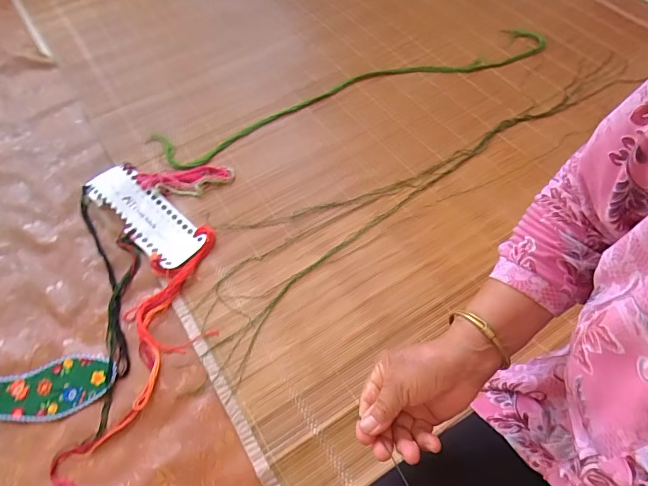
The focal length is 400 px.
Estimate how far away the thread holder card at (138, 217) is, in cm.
66.1
